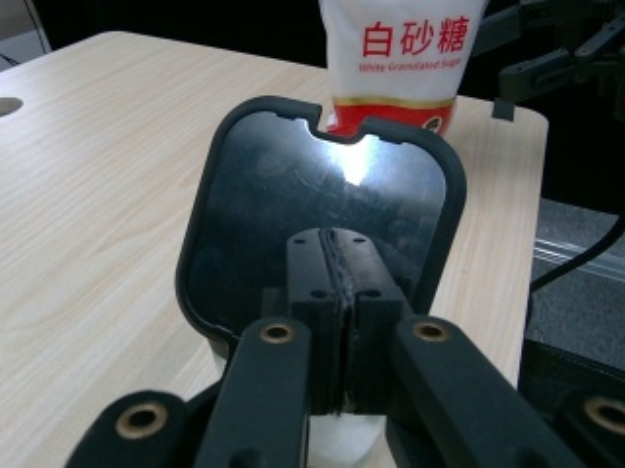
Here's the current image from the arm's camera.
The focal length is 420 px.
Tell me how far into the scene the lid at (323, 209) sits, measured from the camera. approximately 125 mm
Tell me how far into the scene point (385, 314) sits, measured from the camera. approximately 80 mm
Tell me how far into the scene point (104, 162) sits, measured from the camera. approximately 347 mm
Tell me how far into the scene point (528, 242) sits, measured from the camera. approximately 295 mm
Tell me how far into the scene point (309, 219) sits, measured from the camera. approximately 126 mm
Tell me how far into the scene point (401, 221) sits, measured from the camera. approximately 120 mm
